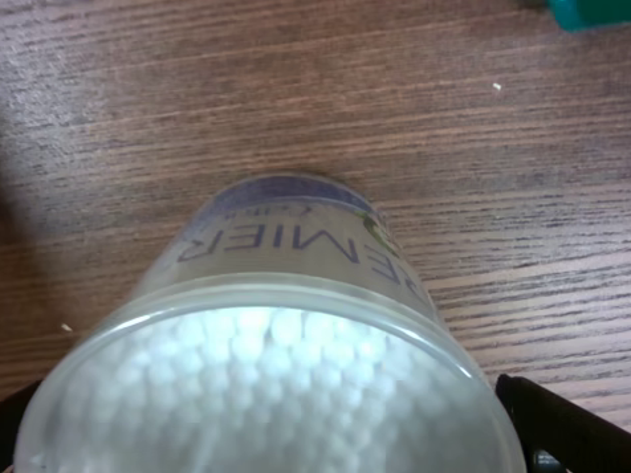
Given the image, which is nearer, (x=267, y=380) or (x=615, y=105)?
(x=267, y=380)

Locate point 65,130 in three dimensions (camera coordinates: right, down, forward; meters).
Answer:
(-0.075, -0.032, 0.125)

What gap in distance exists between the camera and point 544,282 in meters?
0.147

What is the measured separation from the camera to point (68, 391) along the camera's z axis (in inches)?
2.52

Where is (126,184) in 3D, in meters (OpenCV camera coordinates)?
(-0.059, -0.016, 0.131)

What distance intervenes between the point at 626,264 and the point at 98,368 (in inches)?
6.22

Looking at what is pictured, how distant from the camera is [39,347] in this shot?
15.3 cm

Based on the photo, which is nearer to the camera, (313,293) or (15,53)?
(313,293)

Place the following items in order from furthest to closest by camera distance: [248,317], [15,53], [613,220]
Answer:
[613,220] → [15,53] → [248,317]

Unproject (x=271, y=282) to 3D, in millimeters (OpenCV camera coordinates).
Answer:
(-6, 7, 62)

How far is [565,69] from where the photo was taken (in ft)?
0.401

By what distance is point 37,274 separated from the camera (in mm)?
142

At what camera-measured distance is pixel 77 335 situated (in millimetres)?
151

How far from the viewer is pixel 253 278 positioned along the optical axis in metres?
0.062

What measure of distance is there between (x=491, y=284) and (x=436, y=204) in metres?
0.035

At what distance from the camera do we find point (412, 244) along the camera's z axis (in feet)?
0.462

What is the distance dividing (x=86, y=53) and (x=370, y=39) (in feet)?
0.261

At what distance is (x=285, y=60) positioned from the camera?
0.120m

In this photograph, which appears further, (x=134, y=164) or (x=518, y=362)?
(x=518, y=362)

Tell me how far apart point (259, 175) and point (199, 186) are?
0.75 inches

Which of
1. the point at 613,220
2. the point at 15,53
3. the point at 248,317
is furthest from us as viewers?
the point at 613,220

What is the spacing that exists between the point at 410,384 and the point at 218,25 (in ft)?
0.339

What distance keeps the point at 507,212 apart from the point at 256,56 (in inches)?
3.53
